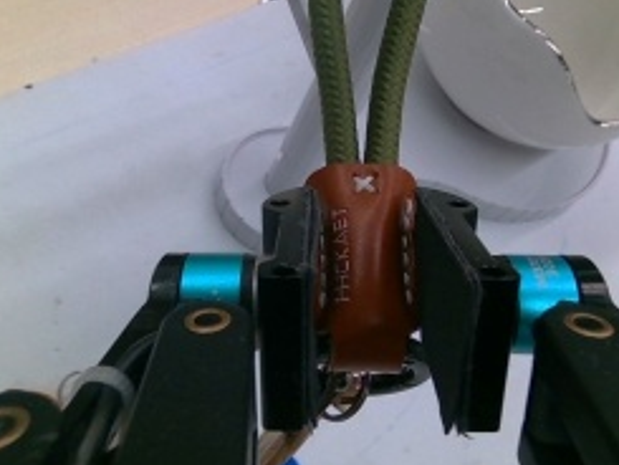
<question>Identify whichever of the surface at (87, 387) and the surface at (193, 132) lies farther from the camera.</question>
<answer>the surface at (193, 132)</answer>
<question>is the camera less than 0.042 meters away from the surface at (301, 355)</question>
<answer>no</answer>
<question>Distance of the surface at (589, 243) relative to the surface at (327, 307)?</question>
<answer>0.253 meters</answer>
<question>Estimate how far from the lens the surface at (130, 114) is.</question>
<answer>0.241 meters</answer>
<question>So how far away from us is the surface at (89, 147) in this picture?</question>
<answer>0.229 meters</answer>
<question>In this picture, how far from the camera is the surface at (327, 307)?</question>
<answer>0.093 meters</answer>
<question>Would you say the surface at (589, 243) lies more than 0.6 meters from where the camera is?</question>
<answer>no</answer>
<question>how far is the surface at (89, 147) from the surface at (87, 387) in real life</question>
<answer>0.187 meters</answer>
